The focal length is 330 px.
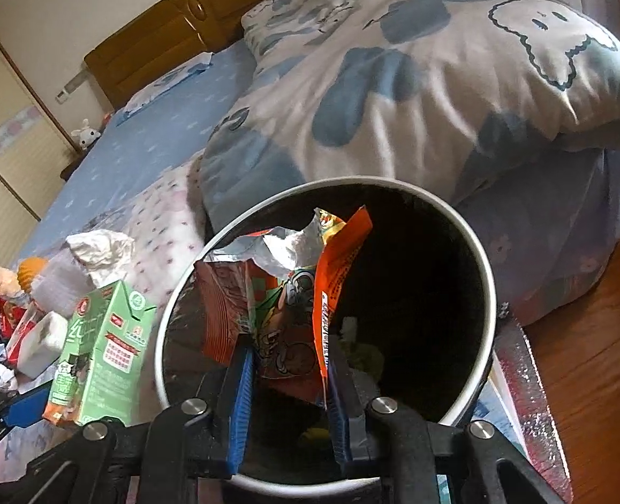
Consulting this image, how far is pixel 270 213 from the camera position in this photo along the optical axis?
24.7cm

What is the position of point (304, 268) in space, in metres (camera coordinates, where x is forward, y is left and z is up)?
(0.103, 0.002, -0.005)

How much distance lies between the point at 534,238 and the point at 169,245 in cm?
45.8

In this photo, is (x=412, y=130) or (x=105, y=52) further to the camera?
(x=105, y=52)

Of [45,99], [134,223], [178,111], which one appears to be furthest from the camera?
[45,99]

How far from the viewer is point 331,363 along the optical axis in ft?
0.306

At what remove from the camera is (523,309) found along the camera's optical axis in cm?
49.9

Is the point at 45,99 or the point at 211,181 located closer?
the point at 211,181

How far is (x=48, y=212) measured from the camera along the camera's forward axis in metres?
1.071

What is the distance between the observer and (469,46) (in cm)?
24.9

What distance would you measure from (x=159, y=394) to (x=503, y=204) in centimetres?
40.5

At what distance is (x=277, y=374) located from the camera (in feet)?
0.309

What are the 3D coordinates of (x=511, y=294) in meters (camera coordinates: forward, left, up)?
(0.444, -0.317, -0.064)

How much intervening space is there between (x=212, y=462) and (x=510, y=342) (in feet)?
1.779

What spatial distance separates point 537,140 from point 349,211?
0.670 ft

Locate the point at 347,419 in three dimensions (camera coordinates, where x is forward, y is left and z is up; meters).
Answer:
(0.073, -0.010, -0.041)

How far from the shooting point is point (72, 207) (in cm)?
95.7

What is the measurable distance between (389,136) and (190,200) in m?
0.248

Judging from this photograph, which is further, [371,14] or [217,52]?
[217,52]

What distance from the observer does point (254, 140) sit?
0.342 meters

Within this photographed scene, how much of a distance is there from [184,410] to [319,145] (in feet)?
0.837

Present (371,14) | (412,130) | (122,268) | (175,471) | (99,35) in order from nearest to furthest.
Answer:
(175,471), (412,130), (122,268), (371,14), (99,35)

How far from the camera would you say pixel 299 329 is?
95mm
